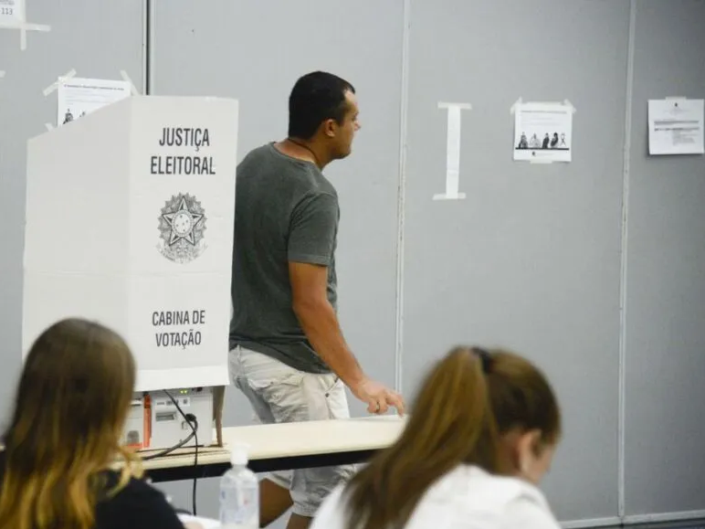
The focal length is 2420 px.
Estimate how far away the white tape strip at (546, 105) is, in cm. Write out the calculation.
Opposite edges: (509, 109), (575, 107)
Physical size ≈ 26.4 cm
Size in pixels = √((575 - 509)² + (109 - 107)²) = 66 px
Depth = focal length × physical size / size in pixels = 2420 × 26.4 / 66 = 968.0 cm
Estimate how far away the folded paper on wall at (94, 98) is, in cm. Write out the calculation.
Opposite edges: (57, 115), (130, 85)
Physical size ≈ 27.6 cm
Size in pixels = √((130 - 57)² + (115 - 85)²) = 79 px
Depth = focal length × physical size / size in pixels = 2420 × 27.6 / 79 = 845.5 cm
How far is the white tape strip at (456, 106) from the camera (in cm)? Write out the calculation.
Opposite edges: (437, 105), (471, 106)
Physical size ≈ 13.5 cm
Size in pixels = √((471 - 437)² + (106 - 105)²) = 34 px
Depth = focal length × physical size / size in pixels = 2420 × 13.5 / 34 = 960.9 cm
